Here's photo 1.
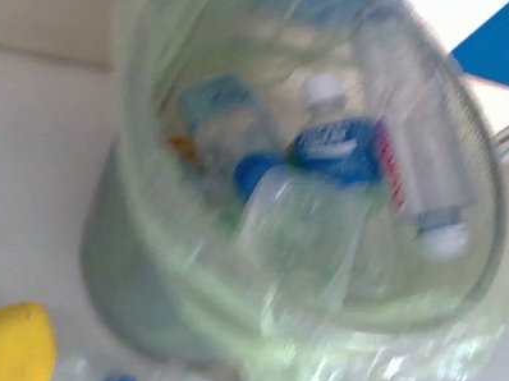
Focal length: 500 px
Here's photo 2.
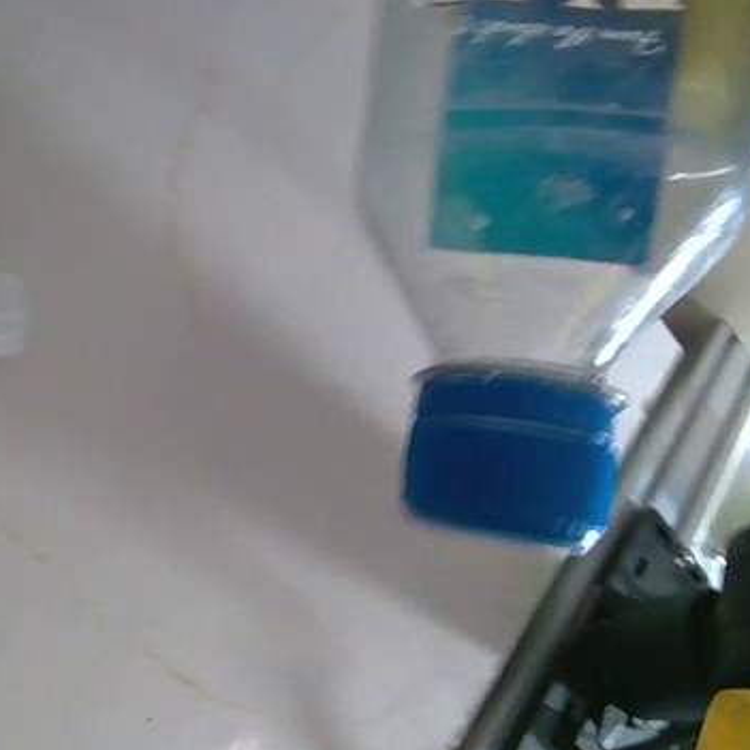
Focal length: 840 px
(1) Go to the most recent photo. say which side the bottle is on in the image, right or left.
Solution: right
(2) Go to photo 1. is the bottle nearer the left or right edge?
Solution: right
